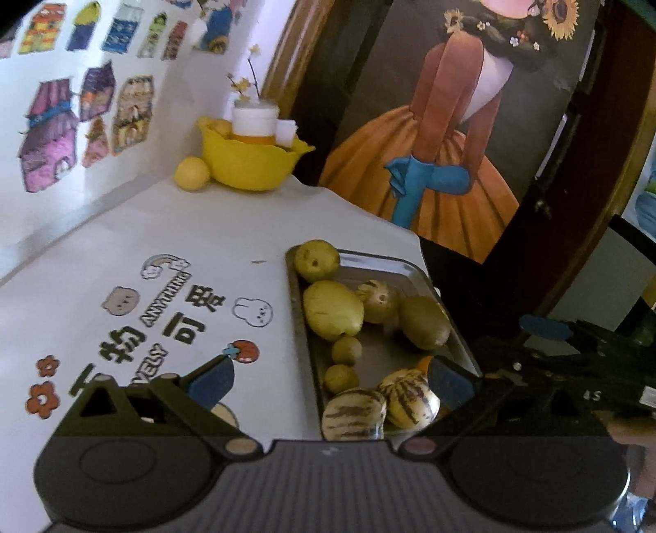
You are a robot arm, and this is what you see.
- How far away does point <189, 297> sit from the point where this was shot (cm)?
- Approx. 27.2 cm.
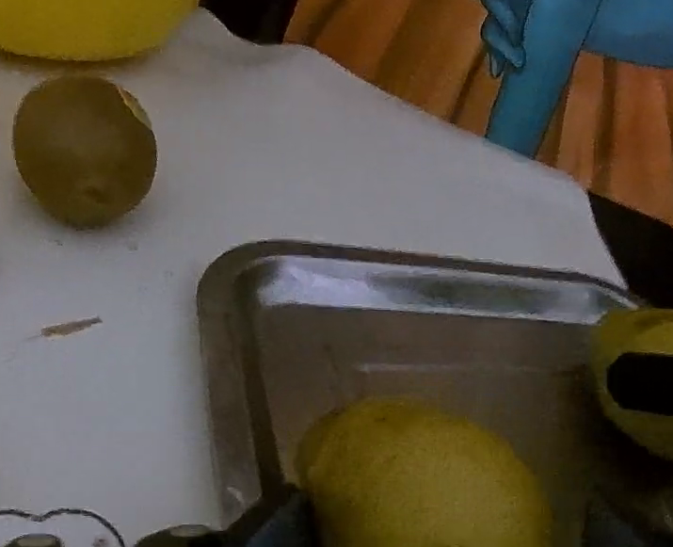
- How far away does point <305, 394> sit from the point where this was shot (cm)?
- Approx. 21.5 cm.
